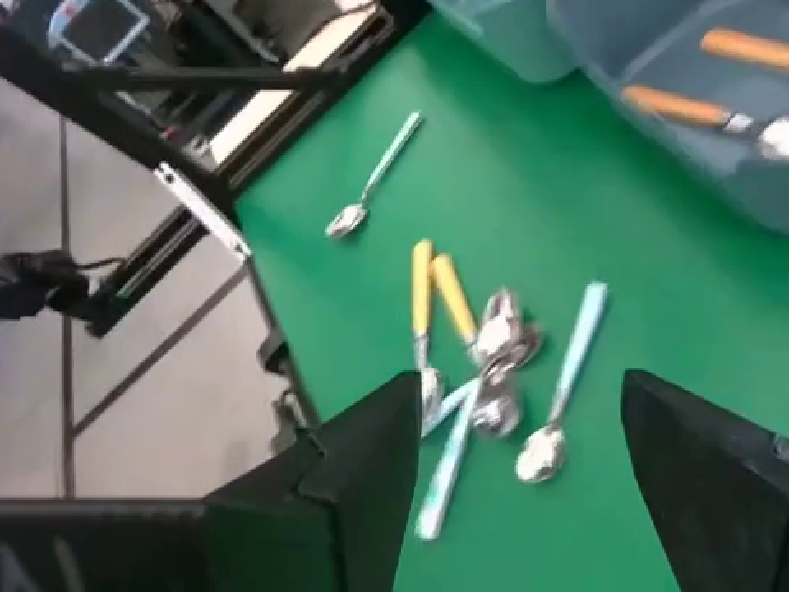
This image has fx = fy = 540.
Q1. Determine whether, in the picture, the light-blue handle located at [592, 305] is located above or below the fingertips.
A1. Above

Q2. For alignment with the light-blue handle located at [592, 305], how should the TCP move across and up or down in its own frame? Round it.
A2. Right by 0.08 m, down by 0.09 m

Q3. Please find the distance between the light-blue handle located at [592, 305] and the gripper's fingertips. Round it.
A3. About 0.31 m

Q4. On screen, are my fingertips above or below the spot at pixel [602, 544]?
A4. Above

